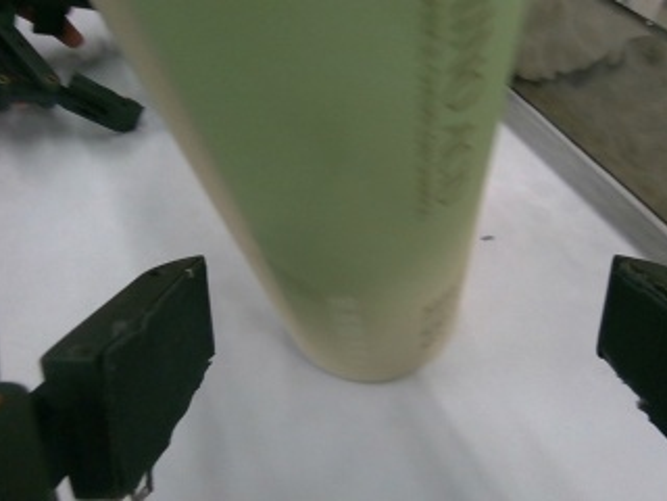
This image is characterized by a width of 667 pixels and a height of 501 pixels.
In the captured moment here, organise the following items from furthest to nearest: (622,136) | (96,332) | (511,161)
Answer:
(511,161)
(622,136)
(96,332)

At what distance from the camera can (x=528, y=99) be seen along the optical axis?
255 millimetres

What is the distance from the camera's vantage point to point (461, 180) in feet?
0.309

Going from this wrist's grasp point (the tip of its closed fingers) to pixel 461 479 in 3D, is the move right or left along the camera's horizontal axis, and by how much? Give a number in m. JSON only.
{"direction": "right", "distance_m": 0.030}

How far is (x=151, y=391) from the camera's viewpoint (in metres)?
0.073

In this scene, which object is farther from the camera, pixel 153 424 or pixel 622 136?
pixel 622 136

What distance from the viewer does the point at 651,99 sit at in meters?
0.179

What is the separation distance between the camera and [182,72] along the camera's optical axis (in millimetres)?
70

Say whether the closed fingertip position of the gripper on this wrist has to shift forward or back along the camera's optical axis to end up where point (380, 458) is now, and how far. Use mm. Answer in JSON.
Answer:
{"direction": "forward", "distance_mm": 61}

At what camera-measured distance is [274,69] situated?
6.4 cm

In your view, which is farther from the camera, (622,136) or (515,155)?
(515,155)

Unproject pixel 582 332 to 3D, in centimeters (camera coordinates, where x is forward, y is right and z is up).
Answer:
(18.5, 10.6, -3.5)

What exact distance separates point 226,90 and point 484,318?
0.159m

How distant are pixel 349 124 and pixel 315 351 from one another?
0.384 feet

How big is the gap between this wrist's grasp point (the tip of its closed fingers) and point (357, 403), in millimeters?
92

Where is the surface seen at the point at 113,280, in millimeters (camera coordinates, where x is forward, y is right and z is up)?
(235, -110, -15)

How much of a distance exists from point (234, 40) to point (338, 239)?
0.153 ft

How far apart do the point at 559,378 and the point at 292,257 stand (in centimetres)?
13.2

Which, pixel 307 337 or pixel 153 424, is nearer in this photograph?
pixel 153 424

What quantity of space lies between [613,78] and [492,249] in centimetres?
9.3

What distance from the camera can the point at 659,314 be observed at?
7.2 cm

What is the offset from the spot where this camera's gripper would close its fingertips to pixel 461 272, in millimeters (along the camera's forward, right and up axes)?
(32, 24, -1)

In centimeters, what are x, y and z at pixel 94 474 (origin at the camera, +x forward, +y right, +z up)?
(6.5, -3.3, -3.1)

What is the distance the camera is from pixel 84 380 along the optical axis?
0.063 m

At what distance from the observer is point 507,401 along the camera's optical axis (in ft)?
0.575

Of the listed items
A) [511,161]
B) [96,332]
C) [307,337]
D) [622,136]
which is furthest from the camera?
[511,161]

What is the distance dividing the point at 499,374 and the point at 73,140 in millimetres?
286
